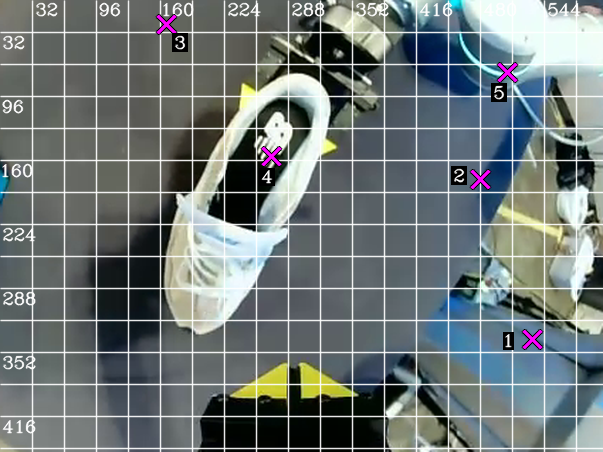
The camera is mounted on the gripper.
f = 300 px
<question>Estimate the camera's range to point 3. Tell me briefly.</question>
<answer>The depth is 29.2 cm.</answer>
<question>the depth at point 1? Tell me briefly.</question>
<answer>Roughly 51.6 cm from the viewpoint.</answer>
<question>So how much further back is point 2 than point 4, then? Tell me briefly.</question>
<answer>It's 11.6 cm deeper.</answer>
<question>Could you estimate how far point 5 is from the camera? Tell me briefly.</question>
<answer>26.4 cm from the camera.</answer>
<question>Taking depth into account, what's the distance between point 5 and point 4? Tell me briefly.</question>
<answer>Somewhere around 30.5 cm.</answer>
